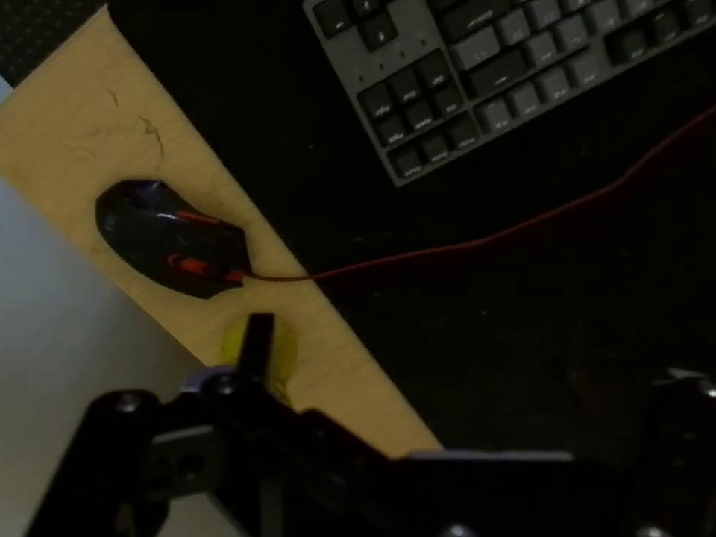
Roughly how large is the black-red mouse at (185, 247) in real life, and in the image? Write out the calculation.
Actual size: about 11.6 cm
Edges: (100, 196), (242, 282)
Size in the image = sqrt((242 - 100)^2 + (282 - 196)^2) = 166 px
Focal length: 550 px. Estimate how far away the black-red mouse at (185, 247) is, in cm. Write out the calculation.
Depth = focal length * actual size / size in the image = 550 * 11.6 / 166 = 38.4 cm
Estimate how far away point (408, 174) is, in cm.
34.7
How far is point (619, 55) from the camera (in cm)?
31.4
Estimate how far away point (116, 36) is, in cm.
34.6
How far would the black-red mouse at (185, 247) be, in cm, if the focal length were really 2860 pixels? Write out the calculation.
Depth = focal length * actual size / size in the image = 2860 * 11.6 / 166 = 199.9 cm
